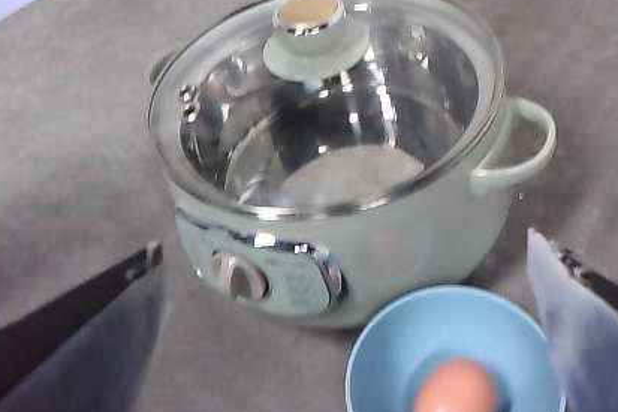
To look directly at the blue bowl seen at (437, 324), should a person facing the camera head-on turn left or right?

Left.

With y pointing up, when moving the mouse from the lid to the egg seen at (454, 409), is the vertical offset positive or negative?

Negative.

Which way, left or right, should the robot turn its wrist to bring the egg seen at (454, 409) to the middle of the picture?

Right.

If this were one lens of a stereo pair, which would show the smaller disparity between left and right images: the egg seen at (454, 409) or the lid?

The lid.

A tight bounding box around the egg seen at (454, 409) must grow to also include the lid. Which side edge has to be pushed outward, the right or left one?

Left.

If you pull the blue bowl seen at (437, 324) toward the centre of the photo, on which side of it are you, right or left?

Left.

